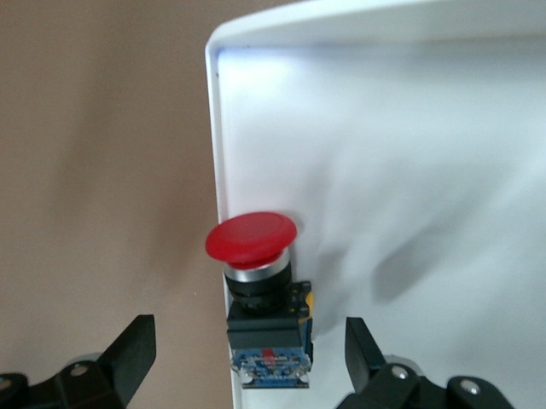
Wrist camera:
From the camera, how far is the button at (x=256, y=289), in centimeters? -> 15 cm
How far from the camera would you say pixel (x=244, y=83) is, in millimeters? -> 146 mm
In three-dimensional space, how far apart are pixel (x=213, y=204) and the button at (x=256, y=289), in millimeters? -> 176 mm
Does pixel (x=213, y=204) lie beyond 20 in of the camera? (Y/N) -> N
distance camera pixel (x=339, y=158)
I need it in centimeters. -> 15 cm
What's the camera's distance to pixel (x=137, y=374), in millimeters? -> 132 mm
